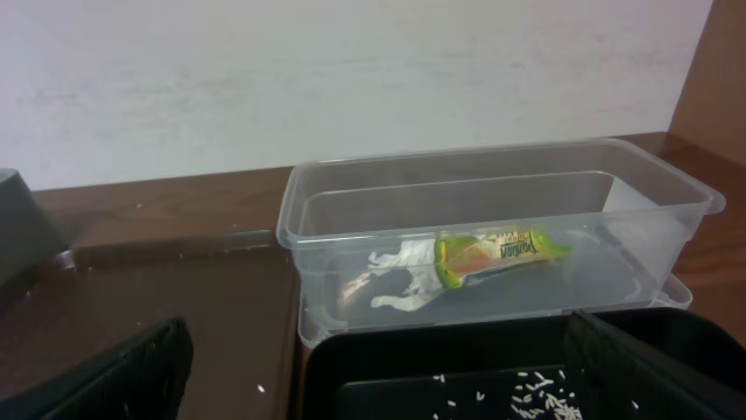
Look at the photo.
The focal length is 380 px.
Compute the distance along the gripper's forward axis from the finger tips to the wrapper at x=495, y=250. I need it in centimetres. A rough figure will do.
Estimated 16 centimetres.
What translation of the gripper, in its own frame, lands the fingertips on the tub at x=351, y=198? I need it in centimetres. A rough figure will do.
Using the gripper's own axes, the move from the fingertips to the tub at x=351, y=198 is 2 centimetres left, 7 centimetres down and 26 centimetres forward.
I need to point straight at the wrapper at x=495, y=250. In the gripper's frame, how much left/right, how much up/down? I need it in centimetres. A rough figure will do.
The in-plane displacement from the gripper axis to the wrapper at x=495, y=250 amounts to 9 centimetres right and 7 centimetres down.
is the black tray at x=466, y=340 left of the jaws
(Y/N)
N
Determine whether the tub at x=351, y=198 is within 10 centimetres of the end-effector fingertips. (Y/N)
N
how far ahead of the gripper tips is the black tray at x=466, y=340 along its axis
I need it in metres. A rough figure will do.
Estimated 0.13 metres.
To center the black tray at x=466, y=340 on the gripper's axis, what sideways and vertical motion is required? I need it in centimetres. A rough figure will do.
Move the gripper 7 centimetres right and 12 centimetres down.
